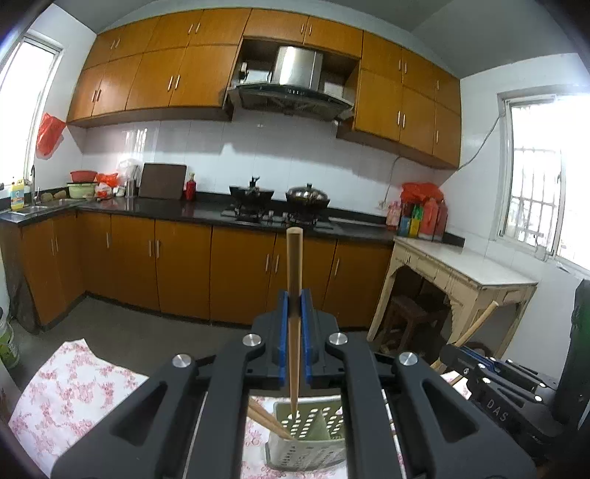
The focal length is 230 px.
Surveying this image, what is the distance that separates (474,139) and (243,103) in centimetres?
196.2

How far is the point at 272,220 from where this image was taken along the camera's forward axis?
1419 millimetres

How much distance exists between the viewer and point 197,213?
1.336 m

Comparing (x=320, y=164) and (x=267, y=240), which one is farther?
(x=320, y=164)

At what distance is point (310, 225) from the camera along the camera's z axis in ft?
4.753

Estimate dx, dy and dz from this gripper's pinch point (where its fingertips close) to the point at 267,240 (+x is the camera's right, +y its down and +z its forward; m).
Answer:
(-0.156, -0.035, 1.198)

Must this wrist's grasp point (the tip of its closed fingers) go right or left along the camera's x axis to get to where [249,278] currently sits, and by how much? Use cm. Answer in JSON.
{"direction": "left", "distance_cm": 28.1}

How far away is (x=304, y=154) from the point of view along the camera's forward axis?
176.8cm

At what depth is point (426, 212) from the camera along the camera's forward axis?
5.476 ft

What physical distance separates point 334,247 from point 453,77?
2.104 meters

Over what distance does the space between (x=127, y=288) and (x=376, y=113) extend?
7.247ft

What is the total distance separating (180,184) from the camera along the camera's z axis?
163.5 centimetres

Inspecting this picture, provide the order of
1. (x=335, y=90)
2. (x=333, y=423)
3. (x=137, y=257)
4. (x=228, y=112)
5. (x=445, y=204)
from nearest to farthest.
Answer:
(x=333, y=423) → (x=137, y=257) → (x=228, y=112) → (x=335, y=90) → (x=445, y=204)

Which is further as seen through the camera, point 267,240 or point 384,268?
point 384,268

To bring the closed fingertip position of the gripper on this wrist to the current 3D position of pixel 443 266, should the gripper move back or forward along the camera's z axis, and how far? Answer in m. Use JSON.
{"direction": "forward", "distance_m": 0.770}

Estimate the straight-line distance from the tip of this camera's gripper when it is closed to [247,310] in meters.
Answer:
1.411

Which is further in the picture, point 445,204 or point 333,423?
point 445,204

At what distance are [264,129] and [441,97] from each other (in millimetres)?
1618

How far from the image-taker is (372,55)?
1251 millimetres

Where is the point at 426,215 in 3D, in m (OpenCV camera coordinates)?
(1.107, -0.210, 1.667)

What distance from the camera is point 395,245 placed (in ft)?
4.524

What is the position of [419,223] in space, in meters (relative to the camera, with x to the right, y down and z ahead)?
(1.100, -0.152, 1.773)

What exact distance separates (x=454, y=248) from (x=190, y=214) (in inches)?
72.00

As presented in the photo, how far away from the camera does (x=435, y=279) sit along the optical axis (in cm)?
95.4

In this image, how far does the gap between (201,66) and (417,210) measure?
2126mm

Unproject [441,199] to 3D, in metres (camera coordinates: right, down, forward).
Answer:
(1.340, -0.380, 1.735)

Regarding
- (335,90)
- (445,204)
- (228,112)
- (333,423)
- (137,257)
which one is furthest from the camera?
(445,204)
